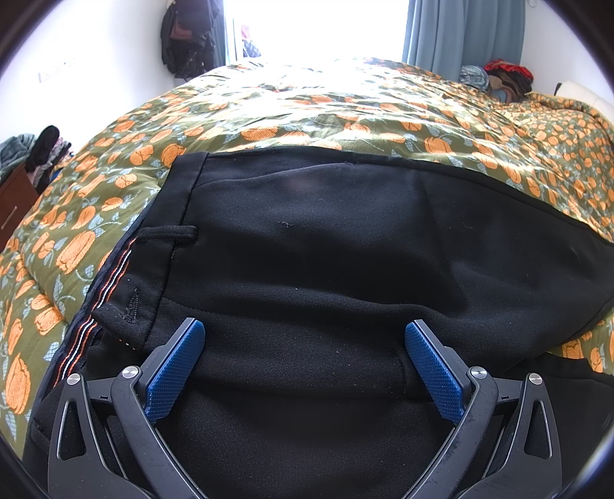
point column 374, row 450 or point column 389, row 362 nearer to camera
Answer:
Point column 374, row 450
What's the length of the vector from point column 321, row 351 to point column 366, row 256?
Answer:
0.056m
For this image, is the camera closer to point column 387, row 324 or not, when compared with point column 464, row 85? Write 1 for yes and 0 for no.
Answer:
1
